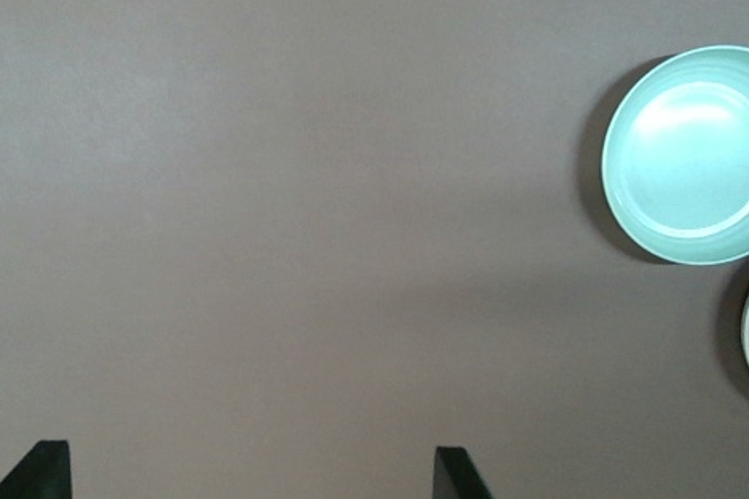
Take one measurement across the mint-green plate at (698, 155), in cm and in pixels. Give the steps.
Real size: about 19.6 cm
Opposite edges: (699, 50), (699, 263)
Size in pixels = 263 - 50 = 213 px
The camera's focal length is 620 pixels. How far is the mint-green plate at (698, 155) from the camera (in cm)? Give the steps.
Distance from the camera = focal length * real size / size in pixels = 620 * 19.6 / 213 = 57.1 cm
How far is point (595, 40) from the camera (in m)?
0.57
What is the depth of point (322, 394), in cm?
62.7
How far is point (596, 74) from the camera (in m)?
0.57
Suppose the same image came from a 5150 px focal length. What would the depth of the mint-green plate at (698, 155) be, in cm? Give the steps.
Distance from the camera = focal length * real size / size in pixels = 5150 * 19.6 / 213 = 473.9 cm
